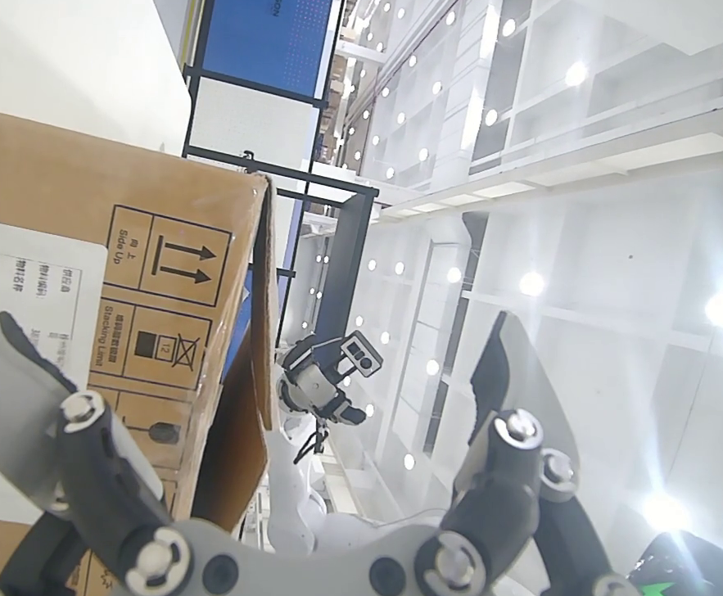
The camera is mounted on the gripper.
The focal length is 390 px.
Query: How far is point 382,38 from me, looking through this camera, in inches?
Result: Close to 219.6 in.
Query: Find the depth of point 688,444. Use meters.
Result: 4.298 m, roughly.
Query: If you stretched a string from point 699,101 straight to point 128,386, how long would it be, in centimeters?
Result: Around 544.6 cm, point to point.
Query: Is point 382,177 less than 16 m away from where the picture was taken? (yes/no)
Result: yes
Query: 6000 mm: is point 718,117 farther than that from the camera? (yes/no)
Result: no
